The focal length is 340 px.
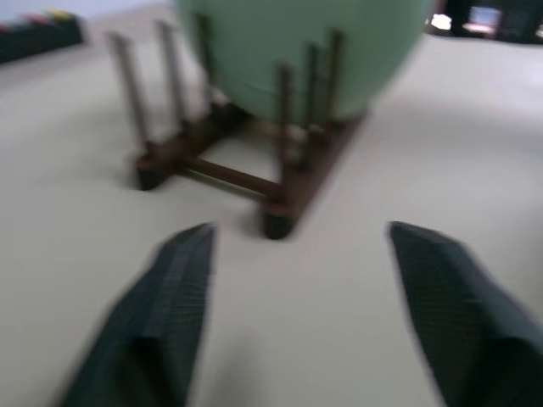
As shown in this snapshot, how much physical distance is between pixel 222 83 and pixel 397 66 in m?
0.130

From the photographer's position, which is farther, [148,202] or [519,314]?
[148,202]

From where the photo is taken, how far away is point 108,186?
9.20 inches

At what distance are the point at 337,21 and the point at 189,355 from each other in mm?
206

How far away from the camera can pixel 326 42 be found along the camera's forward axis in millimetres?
216

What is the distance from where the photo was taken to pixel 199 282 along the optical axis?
0.083 m

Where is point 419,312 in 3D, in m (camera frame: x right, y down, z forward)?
(0.038, 0.027, 0.084)

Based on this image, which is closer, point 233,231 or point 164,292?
point 164,292

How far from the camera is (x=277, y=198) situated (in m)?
0.197

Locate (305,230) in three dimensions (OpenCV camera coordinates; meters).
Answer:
(0.021, 0.015, 0.207)

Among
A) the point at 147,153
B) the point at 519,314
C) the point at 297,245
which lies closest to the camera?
the point at 519,314

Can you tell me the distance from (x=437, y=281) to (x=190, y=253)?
5.7cm

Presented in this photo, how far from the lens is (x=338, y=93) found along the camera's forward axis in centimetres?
23.5

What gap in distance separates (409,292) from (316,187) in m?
0.145

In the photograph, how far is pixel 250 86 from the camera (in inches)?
10.10

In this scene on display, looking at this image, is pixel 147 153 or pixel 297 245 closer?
pixel 297 245

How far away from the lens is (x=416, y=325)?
3.40 inches

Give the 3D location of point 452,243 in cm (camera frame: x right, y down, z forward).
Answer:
(4.2, 0.9, 7.8)

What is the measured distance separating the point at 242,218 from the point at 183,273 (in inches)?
5.61

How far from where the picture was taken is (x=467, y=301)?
0.065 m

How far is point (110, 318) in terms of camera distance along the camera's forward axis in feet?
0.204

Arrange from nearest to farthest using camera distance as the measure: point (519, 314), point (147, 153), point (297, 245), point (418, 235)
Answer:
point (519, 314) < point (418, 235) < point (297, 245) < point (147, 153)

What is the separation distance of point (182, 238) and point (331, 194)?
16.5 cm
